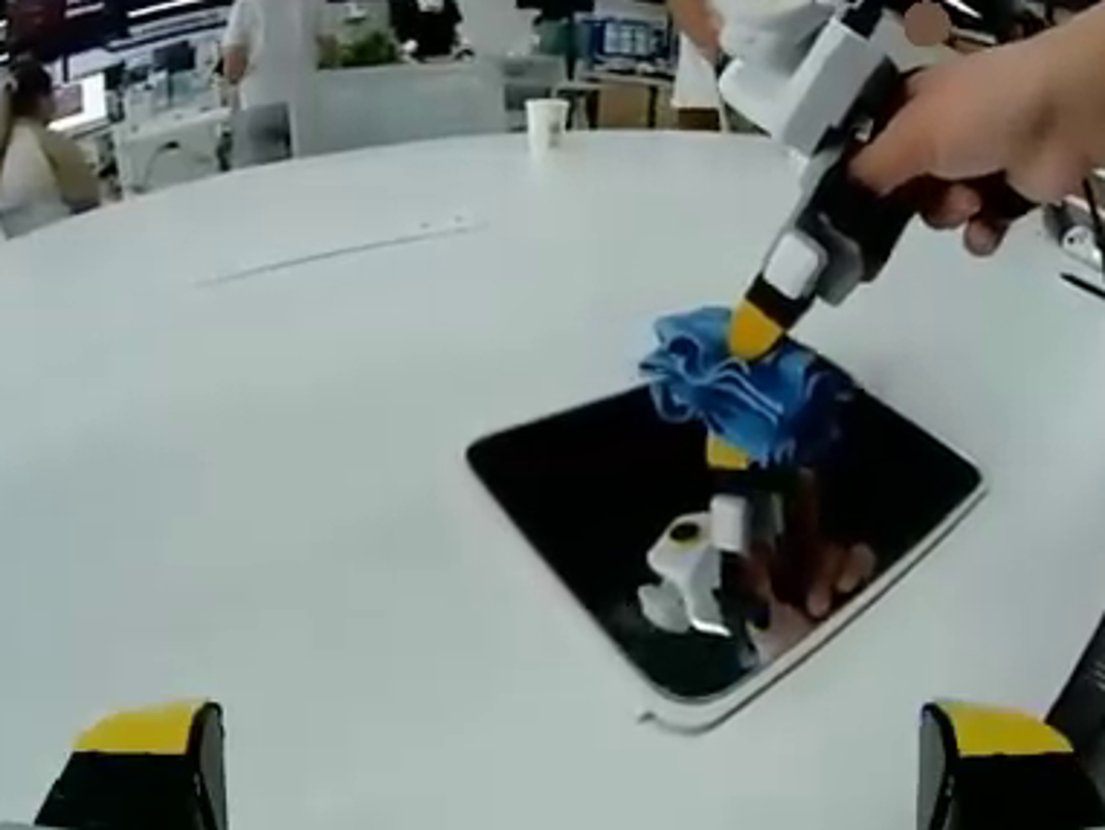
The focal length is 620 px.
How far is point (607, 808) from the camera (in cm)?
16.5
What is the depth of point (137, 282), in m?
0.556
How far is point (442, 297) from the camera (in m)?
0.482
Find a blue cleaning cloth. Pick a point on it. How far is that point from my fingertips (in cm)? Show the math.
Where the fingertips would meet: at (551, 708), depth ≈ 12.4 cm
Blue cleaning cloth: at (775, 404), depth ≈ 28.6 cm
Ahead = object depth - fingertip depth = 28.6 - 12.4 = 16.2 cm
Right of the fingertips ≈ 10.6 cm
Down from the fingertips ≈ -8.3 cm
Straight-line distance = √(ahead² + right² + down²) = √(16.2² + 10.6² + (-8.3)²) = 21.1 cm
